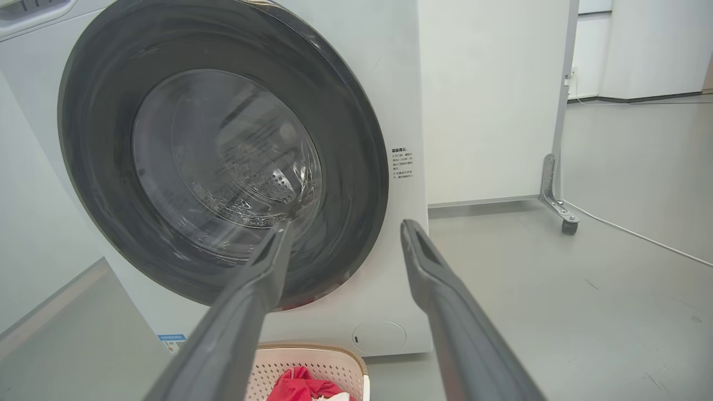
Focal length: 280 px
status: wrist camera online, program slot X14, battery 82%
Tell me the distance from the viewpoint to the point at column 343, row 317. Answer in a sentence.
Its depth is about 560 mm.
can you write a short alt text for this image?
a gripper's two fingers reach toward a front-loading washing machine, with a laundry basket on the floor below.
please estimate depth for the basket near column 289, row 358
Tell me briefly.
Around 541 mm.
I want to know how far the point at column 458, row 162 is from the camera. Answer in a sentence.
I'd estimate 1021 mm.
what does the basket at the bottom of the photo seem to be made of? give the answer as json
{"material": "plastic"}
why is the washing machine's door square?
the washing machine's door is actually round, not square.
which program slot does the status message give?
the program slot is X14.
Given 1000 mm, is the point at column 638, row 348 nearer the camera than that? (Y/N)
Y
